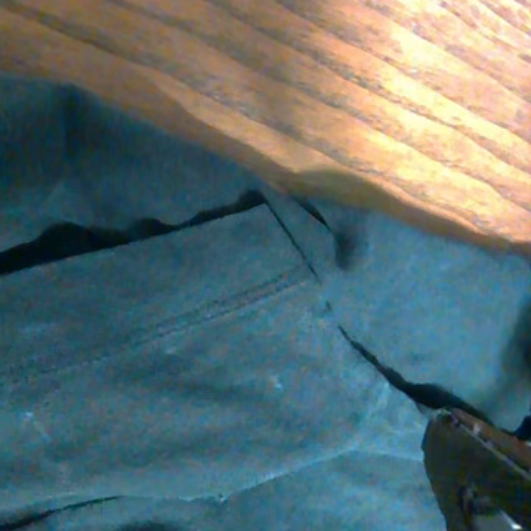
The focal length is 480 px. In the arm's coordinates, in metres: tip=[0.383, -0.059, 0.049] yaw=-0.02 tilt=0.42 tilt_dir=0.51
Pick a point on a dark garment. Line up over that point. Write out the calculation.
Dark garment: pixel (191, 333)
Spot straight below the gripper: (147, 354)
Offset right in the image ≈ 0.012 m
Offset up in the image ≈ 0.004 m
Image right, in the arm's axes = (cos(yaw), sin(yaw)) = (cos(-0.02), sin(-0.02)) = (1.000, -0.020)
Image up, in the arm's axes = (-sin(yaw), cos(yaw)) = (0.020, 1.000)
Move = offset right × image right + offset up × image up = 0.012 × (1.000, -0.020) + 0.004 × (0.020, 1.000) = (0.012, 0.004) m
Target = tip + move = (0.383, -0.059) + (0.012, 0.004) = (0.395, -0.055) m
Length of the move = √(0.012² + 0.004²) = 0.013 m
Lined up already (within 0.02 m)? 0.013 < 0.02, so yes
